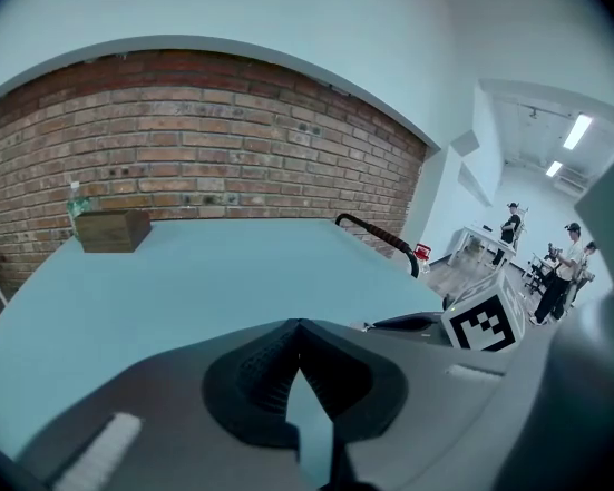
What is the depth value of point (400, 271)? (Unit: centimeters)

Maybe 55.8 cm.

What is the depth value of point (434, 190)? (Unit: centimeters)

Maybe 113.7 cm.

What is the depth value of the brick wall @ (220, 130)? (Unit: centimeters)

Maybe 50.4 cm.

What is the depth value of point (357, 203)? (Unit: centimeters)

Maybe 100.5 cm.

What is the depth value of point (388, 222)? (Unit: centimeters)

Maybe 126.1 cm.

